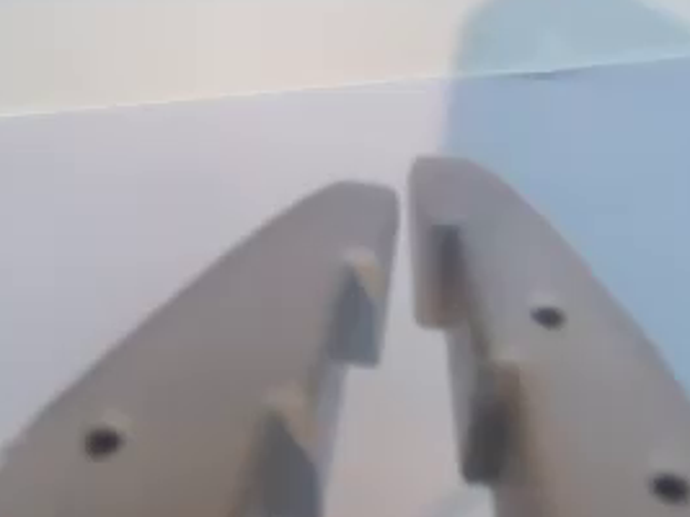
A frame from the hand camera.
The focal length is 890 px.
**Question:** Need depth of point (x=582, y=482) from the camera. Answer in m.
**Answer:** The camera is 0.065 metres from point (x=582, y=482).

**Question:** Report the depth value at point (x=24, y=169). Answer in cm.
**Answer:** It's about 15.7 centimetres away.

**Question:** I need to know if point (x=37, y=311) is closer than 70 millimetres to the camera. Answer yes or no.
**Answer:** no

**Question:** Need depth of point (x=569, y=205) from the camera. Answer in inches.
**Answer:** Looks like 6.2 inches.

